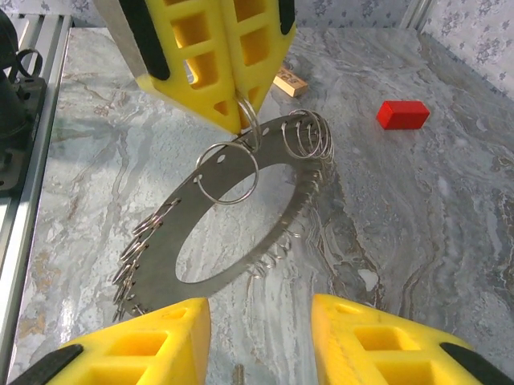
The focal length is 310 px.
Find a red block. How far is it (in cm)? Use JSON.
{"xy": [403, 114], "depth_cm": 42.9}
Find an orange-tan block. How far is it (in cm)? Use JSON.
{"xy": [291, 82], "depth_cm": 47.0}
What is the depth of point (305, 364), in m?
0.241
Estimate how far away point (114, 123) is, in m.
0.387
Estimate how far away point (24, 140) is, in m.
0.341
